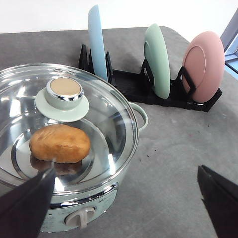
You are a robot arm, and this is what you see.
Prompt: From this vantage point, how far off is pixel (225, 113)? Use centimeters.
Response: 72.6 centimeters, roughly.

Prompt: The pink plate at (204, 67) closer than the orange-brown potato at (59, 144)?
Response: No

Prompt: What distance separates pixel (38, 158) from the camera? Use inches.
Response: Maybe 14.7 inches.

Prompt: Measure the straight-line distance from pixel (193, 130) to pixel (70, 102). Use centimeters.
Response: About 42.6 centimeters, straight-line.

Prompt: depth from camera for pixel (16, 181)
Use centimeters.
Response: That's 25.6 centimeters.

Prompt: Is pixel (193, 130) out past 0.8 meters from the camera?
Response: No

